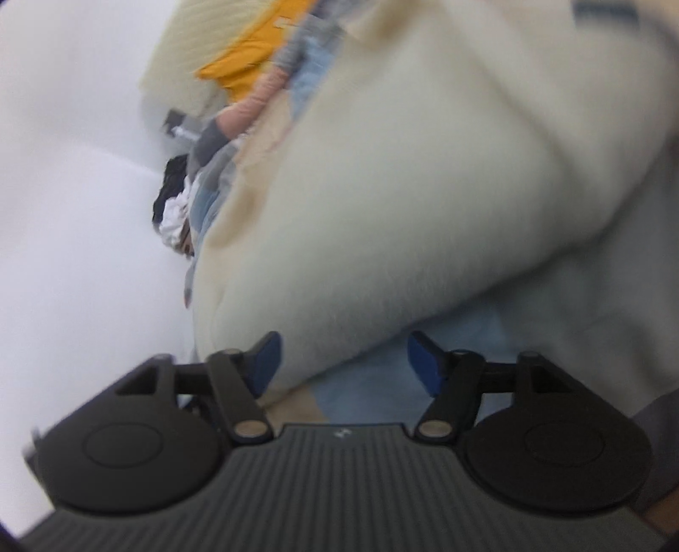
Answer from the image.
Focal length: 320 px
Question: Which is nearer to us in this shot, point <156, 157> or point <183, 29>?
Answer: Looks like point <183, 29>.

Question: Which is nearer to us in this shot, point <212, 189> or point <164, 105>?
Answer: Looks like point <212, 189>.

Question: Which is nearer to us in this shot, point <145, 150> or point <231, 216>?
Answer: Looks like point <231, 216>.

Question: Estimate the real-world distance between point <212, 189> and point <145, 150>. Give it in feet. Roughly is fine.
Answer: Approximately 3 feet.

